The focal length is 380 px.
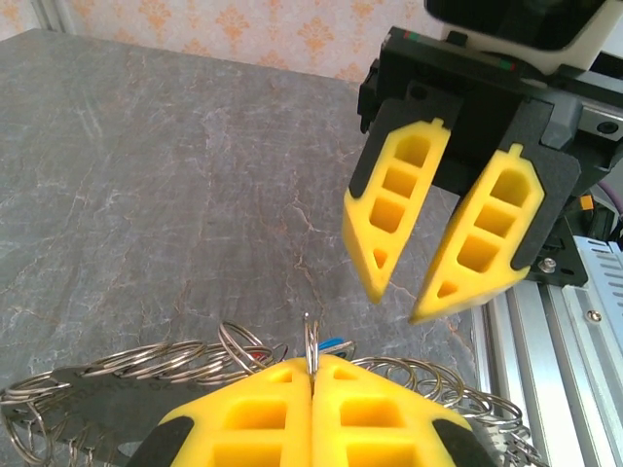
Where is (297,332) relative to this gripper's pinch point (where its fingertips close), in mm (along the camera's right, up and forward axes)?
(-8, -36, 182)

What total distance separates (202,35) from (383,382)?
73.1cm

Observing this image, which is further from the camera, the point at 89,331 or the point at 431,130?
the point at 89,331

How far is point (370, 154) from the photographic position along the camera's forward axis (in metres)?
0.134

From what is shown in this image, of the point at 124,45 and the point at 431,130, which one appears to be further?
the point at 124,45

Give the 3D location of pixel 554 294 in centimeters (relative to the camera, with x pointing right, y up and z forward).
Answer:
(20.8, -5.0, 31.9)

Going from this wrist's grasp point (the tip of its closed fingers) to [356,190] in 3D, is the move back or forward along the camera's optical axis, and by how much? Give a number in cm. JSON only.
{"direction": "forward", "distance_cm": 4.0}

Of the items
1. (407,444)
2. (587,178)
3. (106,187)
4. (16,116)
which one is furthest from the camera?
(16,116)

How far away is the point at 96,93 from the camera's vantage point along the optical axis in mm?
502

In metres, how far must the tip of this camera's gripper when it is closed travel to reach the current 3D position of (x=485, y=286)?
0.065

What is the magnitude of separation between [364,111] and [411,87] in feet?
0.127

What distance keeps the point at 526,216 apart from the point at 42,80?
2.035 feet

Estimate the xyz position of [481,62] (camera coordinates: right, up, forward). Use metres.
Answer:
(0.061, 0.060, 0.133)

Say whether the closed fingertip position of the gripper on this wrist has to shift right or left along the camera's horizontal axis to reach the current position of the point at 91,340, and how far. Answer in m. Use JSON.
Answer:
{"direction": "left", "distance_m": 0.149}

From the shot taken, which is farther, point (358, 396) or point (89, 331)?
point (89, 331)

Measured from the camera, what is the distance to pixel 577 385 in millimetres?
263

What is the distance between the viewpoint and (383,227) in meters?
0.140

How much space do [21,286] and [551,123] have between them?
0.343 metres

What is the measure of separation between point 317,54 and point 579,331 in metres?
0.553

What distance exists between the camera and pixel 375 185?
132 millimetres

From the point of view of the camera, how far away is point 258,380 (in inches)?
3.07

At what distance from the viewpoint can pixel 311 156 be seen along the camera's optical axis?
43.6 cm

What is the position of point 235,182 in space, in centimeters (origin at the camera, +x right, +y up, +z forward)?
(-7.3, 5.3, 39.2)

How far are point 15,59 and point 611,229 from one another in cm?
79.6

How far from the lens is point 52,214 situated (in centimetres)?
34.0

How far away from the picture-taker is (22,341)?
0.255 metres

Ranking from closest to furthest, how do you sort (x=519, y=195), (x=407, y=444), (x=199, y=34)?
(x=407, y=444) < (x=519, y=195) < (x=199, y=34)
